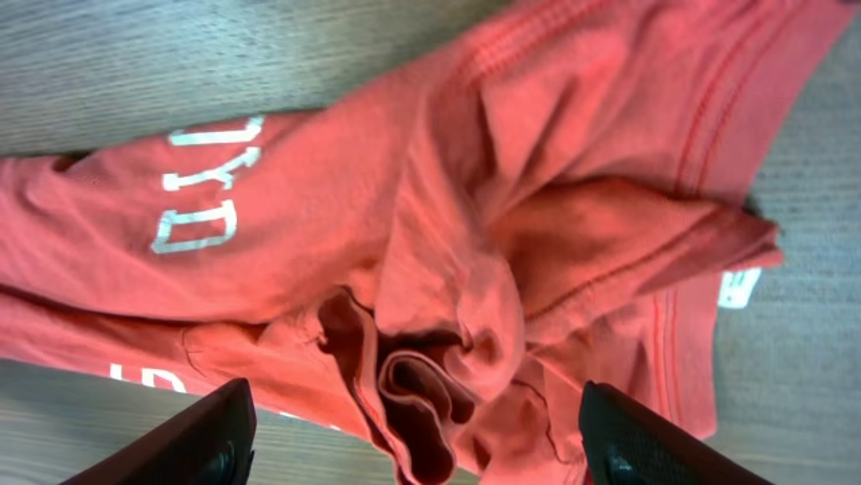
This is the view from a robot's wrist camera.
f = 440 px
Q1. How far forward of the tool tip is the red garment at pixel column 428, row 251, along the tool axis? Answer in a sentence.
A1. Along the tool axis, the red garment at pixel column 428, row 251 sits beyond the tool tip by 6.3 centimeters.

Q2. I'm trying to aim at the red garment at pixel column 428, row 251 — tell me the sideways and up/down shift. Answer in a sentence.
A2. To point right at the red garment at pixel column 428, row 251, I need to shift 0.0 centimeters to the right and 0.6 centimeters up.

